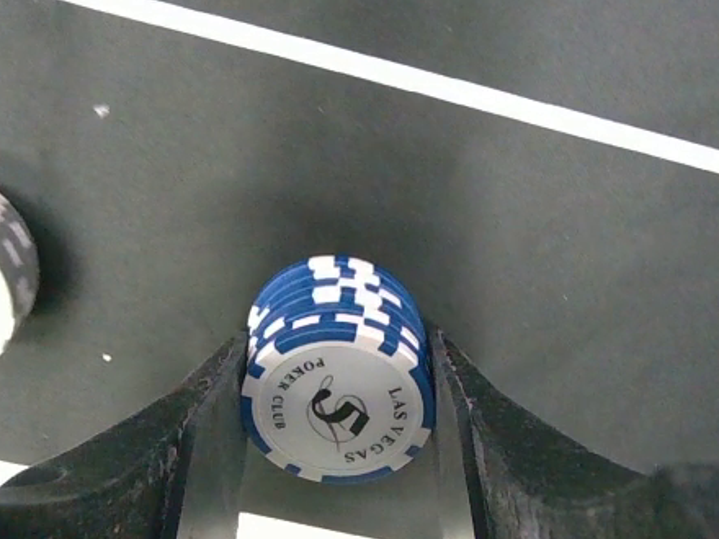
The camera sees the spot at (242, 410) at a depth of 130 millimeters.
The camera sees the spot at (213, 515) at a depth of 105 millimeters.
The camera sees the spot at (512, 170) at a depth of 131 millimeters.
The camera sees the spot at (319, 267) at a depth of 136 millimeters.
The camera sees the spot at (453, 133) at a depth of 129 millimeters.
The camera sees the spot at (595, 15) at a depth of 118 millimeters.
